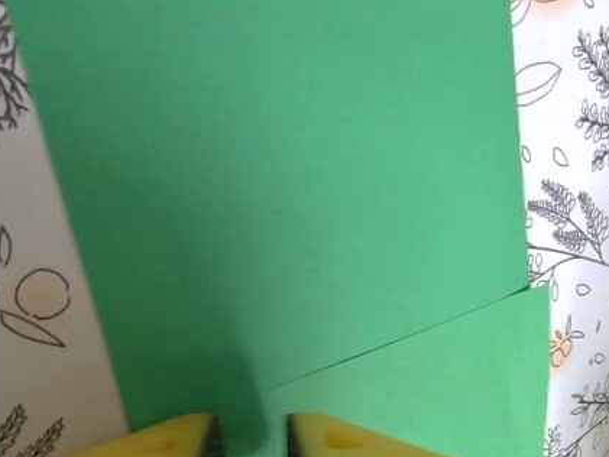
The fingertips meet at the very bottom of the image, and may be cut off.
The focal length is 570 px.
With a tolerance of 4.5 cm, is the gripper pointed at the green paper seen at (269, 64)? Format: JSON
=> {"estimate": false}
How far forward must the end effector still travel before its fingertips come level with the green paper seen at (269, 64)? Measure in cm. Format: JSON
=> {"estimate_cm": 2.4}
